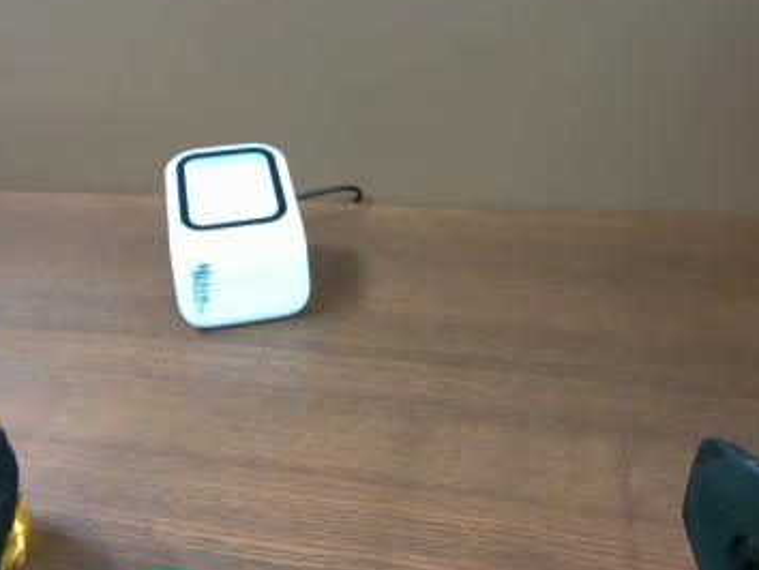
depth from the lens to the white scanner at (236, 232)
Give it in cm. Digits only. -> 46.8
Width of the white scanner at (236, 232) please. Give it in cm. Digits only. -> 8.7
